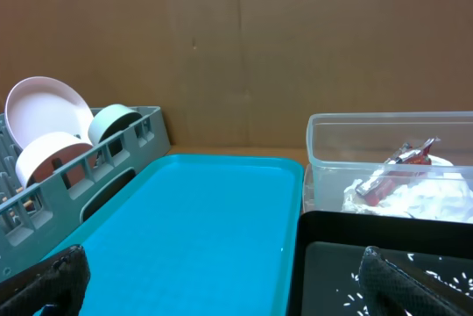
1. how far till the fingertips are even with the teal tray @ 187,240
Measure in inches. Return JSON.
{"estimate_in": 9.0}
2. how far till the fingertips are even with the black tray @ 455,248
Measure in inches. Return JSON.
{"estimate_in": 6.6}
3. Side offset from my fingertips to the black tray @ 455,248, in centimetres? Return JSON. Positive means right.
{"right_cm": 25.3}
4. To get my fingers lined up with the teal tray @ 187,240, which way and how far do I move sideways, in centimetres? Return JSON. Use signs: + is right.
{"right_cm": -4.9}
